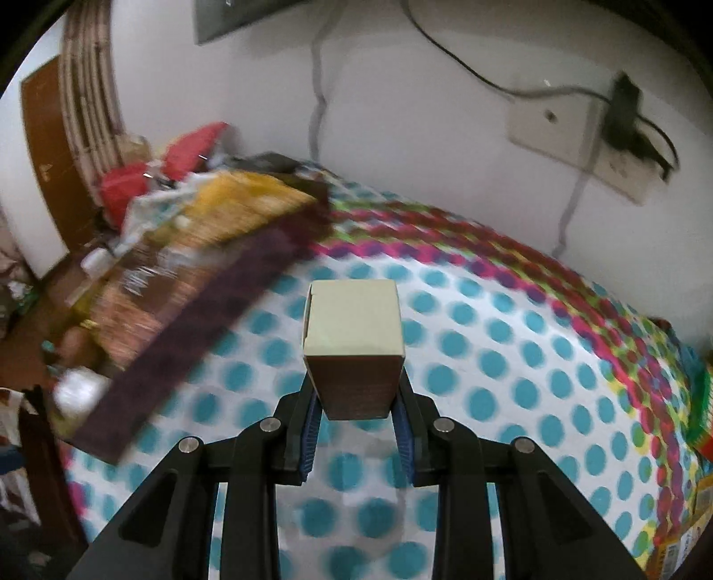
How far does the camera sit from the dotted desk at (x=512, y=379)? 0.171 meters
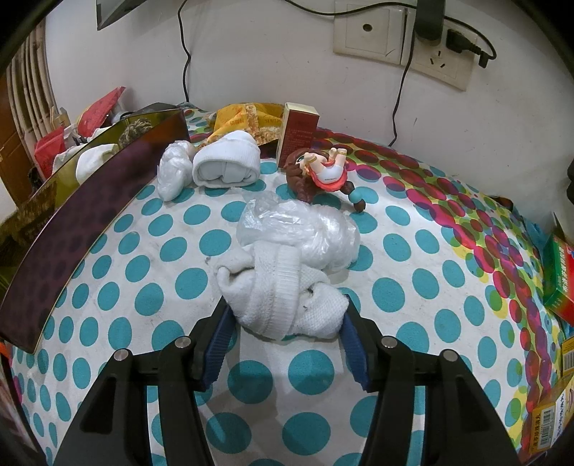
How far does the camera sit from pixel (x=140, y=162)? 0.190 meters
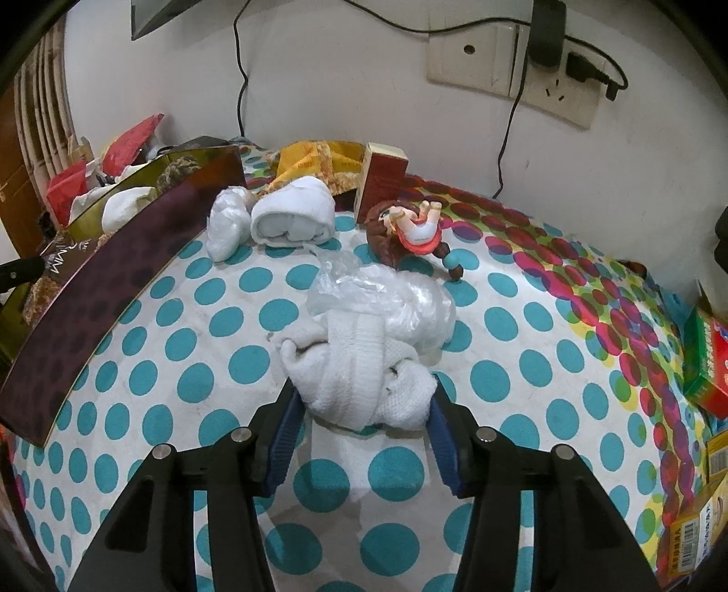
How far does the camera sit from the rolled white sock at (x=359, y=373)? 0.097 meters
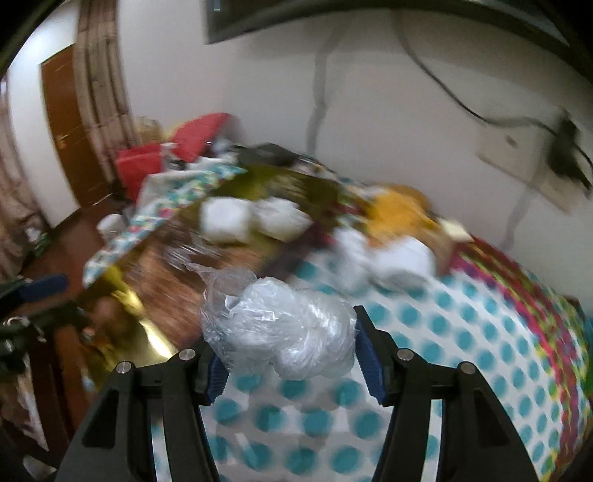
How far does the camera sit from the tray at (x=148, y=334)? 0.190 meters
